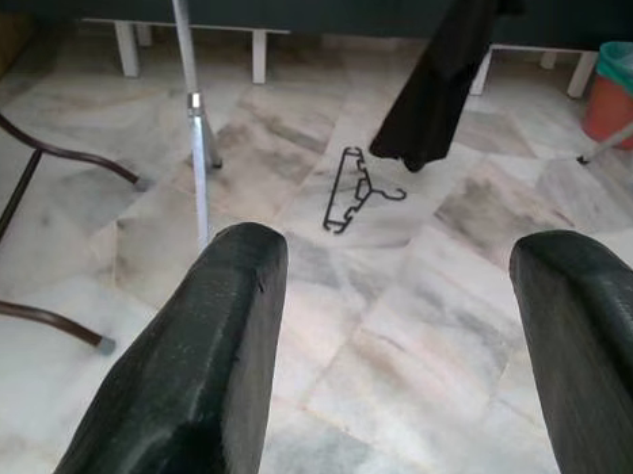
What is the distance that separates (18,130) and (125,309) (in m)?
0.435

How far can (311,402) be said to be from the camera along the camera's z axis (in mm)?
911

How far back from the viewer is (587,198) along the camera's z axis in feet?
4.539

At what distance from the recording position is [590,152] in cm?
147.9

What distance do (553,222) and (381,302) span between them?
0.528 metres

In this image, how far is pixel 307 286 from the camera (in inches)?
43.00

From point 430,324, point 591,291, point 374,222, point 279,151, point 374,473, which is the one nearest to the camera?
point 591,291

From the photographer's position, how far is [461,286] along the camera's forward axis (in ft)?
3.660

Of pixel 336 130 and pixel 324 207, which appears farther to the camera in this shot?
pixel 336 130

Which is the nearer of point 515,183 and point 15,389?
point 15,389

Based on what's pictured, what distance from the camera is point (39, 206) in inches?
48.08

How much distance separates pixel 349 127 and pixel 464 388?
851mm

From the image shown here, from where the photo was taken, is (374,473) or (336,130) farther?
(336,130)

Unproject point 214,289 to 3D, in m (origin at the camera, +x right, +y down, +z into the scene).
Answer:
(-0.013, 0.007, 0.074)

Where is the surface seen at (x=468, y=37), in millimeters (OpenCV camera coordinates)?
(260, -339, 906)

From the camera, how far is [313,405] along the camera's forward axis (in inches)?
35.71

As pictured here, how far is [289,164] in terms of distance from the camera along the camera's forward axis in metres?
1.396

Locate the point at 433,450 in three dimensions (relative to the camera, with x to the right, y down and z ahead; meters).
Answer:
(0.185, 0.337, 0.861)

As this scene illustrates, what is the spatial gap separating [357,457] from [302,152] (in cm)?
81.9

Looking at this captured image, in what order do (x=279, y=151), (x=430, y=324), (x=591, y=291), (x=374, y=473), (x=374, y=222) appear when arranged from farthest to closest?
(x=279, y=151), (x=374, y=222), (x=430, y=324), (x=374, y=473), (x=591, y=291)

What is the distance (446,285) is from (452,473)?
388mm

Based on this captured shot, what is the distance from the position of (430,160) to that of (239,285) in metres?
1.135

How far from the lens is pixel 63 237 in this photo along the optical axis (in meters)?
1.154
